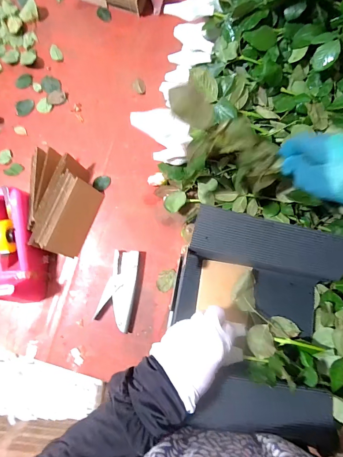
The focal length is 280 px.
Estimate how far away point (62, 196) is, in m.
0.505
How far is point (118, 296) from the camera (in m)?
0.534
